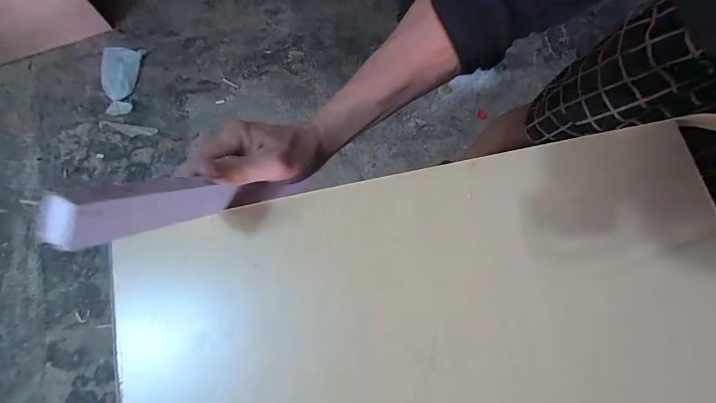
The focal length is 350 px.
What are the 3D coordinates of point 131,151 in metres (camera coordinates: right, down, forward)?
(-0.757, -0.168, 1.165)

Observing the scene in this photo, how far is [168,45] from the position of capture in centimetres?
126.6

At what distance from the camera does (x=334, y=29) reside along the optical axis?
4.284 feet

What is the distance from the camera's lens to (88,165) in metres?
1.144

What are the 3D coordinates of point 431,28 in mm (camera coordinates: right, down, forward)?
(67, -158, 318)

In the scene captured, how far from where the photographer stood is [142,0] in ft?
4.243

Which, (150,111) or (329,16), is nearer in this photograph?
(150,111)

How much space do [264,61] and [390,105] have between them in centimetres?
108.0

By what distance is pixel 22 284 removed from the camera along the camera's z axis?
1.067 meters

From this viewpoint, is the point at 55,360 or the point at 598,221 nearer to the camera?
the point at 598,221

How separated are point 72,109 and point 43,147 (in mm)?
154

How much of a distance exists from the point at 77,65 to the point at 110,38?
0.532 feet

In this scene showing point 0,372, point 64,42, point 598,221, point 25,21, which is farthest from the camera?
point 64,42

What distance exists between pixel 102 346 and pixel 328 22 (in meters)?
1.308

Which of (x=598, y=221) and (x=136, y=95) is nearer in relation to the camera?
(x=598, y=221)

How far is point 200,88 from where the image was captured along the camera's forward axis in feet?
4.037

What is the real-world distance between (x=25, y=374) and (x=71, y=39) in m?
1.095

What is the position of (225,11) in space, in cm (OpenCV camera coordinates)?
(-50.1, -71.6, 131.4)

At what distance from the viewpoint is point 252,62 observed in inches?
49.82

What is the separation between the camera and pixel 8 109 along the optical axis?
1156 mm

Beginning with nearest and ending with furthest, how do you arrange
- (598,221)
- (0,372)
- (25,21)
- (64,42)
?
(598,221)
(0,372)
(25,21)
(64,42)

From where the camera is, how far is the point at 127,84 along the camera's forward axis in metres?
1.201

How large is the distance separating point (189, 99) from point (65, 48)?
1.673 feet
